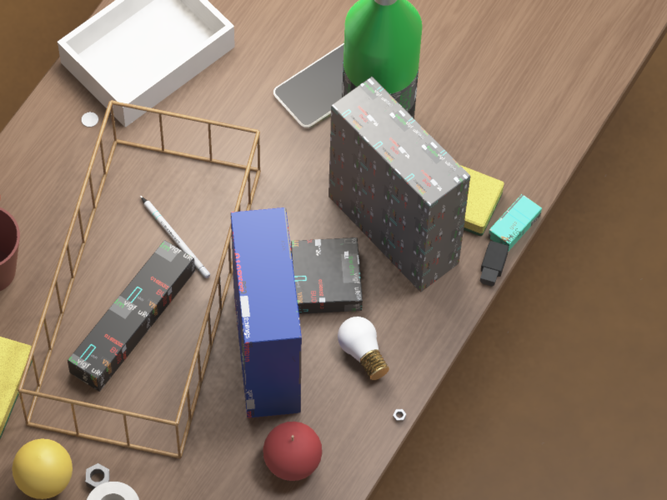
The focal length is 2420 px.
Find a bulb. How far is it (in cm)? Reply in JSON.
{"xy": [363, 346], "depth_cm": 277.3}
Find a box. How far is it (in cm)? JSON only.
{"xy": [327, 275], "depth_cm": 282.6}
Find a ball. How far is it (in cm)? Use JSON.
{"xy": [42, 468], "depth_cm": 266.6}
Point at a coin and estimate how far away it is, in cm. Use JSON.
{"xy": [90, 119], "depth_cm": 295.2}
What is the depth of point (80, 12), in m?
4.079
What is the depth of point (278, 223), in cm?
266.6
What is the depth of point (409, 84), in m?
2.803
